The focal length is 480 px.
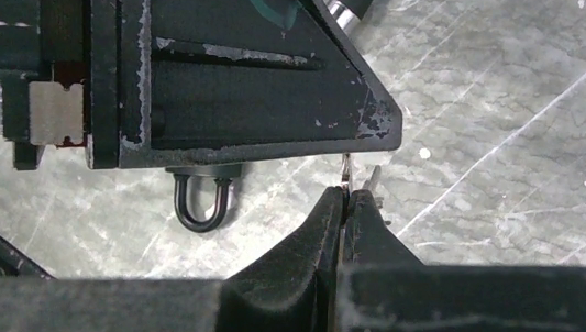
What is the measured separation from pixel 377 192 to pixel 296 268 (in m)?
0.231

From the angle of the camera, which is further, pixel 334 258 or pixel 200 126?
pixel 200 126

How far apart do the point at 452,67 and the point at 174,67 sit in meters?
0.223

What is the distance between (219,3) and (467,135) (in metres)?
0.213

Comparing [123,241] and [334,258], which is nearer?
[334,258]

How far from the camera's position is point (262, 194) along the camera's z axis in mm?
345

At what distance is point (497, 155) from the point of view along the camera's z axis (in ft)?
0.912

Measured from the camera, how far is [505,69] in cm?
27.6

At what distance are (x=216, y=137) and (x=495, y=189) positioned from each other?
21.4 cm

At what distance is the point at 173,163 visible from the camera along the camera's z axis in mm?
104

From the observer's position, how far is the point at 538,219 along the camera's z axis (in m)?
0.267

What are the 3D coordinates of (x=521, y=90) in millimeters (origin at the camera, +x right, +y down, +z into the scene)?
(139, -46, 272)

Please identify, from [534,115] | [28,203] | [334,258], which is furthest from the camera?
[28,203]

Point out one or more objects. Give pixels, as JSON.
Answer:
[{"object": "key", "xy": [347, 167]}]

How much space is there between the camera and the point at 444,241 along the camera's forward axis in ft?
0.953

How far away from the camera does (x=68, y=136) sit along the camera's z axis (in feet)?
0.279

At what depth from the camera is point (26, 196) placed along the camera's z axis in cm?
43.8

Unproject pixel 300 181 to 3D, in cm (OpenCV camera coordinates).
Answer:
(0.6, 1.1, 33.3)
